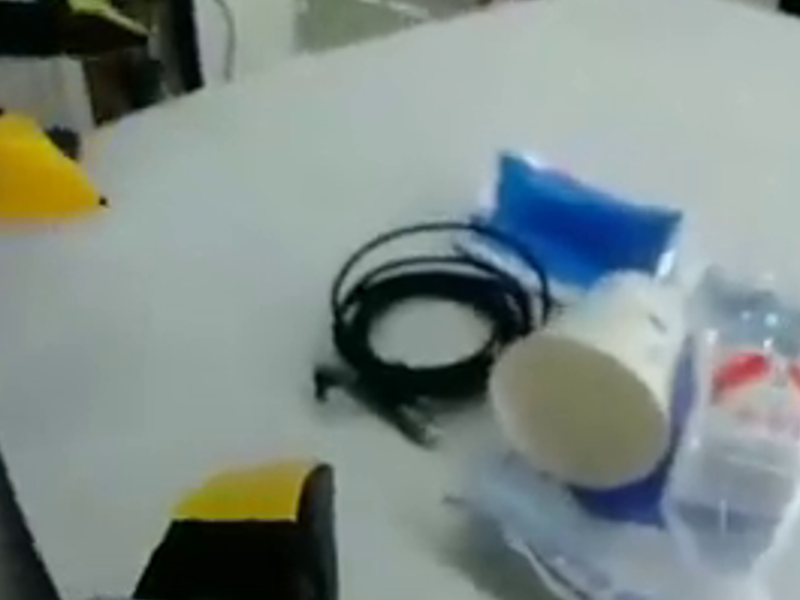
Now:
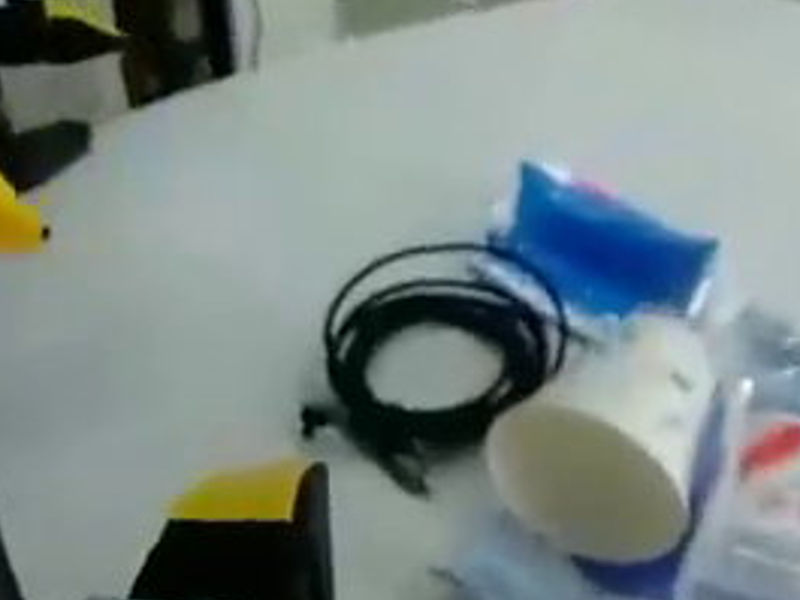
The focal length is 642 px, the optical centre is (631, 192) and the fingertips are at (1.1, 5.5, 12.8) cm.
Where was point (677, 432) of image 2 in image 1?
[657, 365]
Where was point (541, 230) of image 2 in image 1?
[522, 212]
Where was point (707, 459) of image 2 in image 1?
[683, 393]
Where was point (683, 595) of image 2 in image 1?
[670, 510]
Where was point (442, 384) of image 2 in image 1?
[439, 347]
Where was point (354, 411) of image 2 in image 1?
[362, 373]
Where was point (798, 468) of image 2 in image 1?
[763, 388]
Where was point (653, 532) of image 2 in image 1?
[640, 453]
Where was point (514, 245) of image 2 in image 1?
[497, 225]
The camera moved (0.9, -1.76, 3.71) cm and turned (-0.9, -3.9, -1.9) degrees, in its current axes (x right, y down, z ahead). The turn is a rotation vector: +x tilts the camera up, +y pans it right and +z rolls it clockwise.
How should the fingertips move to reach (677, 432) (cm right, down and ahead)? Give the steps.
In image 1: (657, 365)
Lens distortion: too large to triangulate
Estimated depth ~ 19.3 cm
Right of the camera ~ 1.4 cm
Down from the camera ~ 7.6 cm
From the fingertips = (right, down, depth) - fingertips = (1.4, 7.6, 19.3) - (1.1, 5.5, 12.8) = (0.3, 2.1, 6.5) cm
Between the fingers? no
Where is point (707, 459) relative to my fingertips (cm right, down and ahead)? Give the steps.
In image 1: (683, 393)
Lens distortion: too large to triangulate
Estimated depth ~ 20.2 cm
Right of the camera ~ 2.6 cm
Down from the camera ~ 9.0 cm
From the fingertips = (right, down, depth) - fingertips = (2.6, 9.0, 20.2) - (1.1, 5.5, 12.8) = (1.5, 3.5, 7.4) cm
Between the fingers? no
